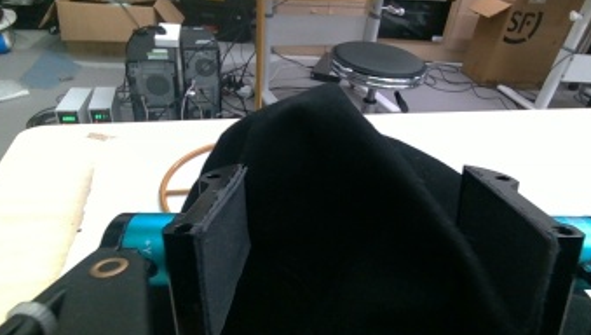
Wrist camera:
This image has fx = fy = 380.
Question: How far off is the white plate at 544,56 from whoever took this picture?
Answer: not in the image

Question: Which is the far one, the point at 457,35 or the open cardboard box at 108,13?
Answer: the point at 457,35

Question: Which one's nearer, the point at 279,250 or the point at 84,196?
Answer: the point at 279,250

